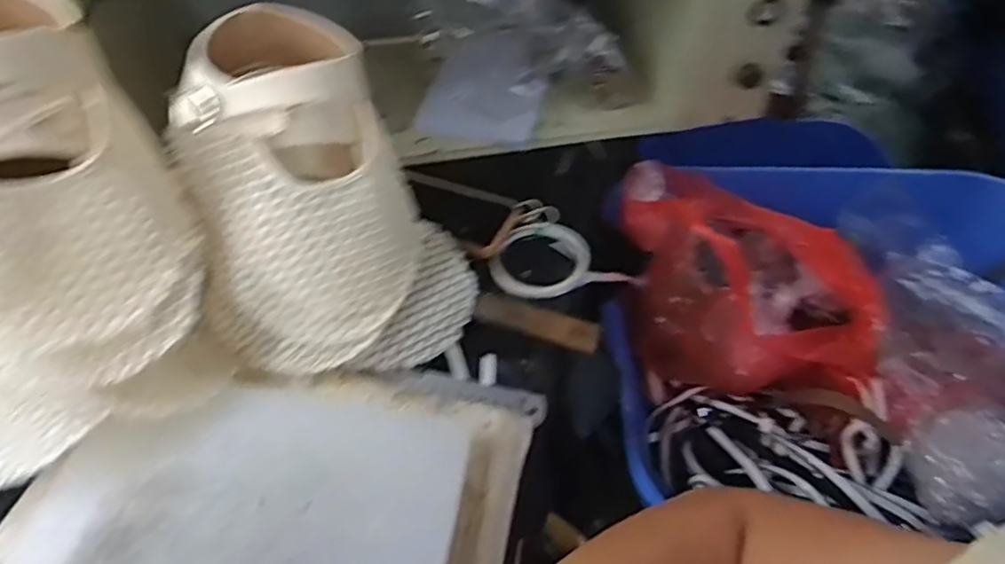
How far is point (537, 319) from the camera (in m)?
0.567
